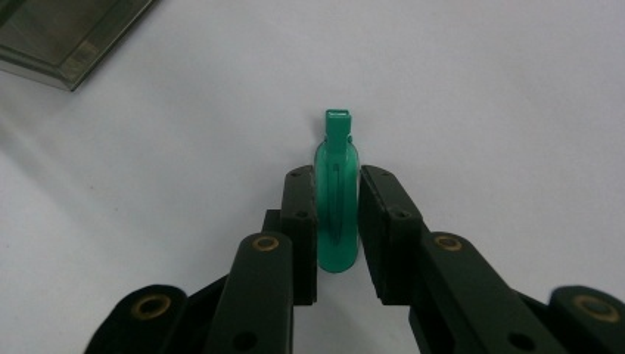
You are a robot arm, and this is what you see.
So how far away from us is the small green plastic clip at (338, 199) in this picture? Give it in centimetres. ~9.3 cm
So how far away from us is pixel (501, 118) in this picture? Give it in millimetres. ~108 mm
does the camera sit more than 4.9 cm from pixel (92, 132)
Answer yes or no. Yes
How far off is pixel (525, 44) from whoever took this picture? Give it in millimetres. ~107 mm
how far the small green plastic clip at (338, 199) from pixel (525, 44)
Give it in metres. ~0.083 m
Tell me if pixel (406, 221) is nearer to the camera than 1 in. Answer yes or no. No
